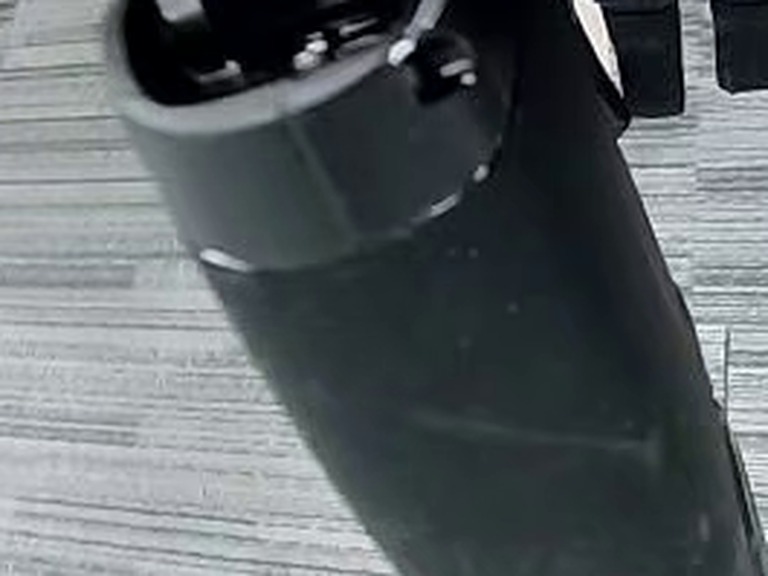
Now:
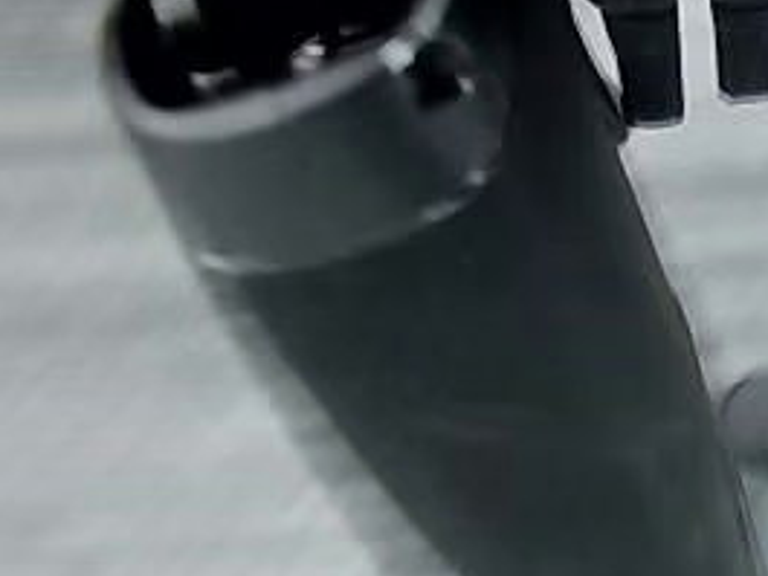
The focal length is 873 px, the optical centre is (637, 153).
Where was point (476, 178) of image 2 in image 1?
on the gripper
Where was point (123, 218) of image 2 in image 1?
hidden
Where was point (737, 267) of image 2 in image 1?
out of view
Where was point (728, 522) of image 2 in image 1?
on the gripper
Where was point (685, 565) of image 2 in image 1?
on the gripper
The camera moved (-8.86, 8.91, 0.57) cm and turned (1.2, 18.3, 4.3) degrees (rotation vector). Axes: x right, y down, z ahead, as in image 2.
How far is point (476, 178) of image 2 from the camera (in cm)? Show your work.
Match in image 1: it moves with the camera, so can't triangulate
Depth ≈ 6.9 cm
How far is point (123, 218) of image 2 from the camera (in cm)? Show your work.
Match in image 1: hidden, so can't triangulate
Depth ≈ 66.4 cm
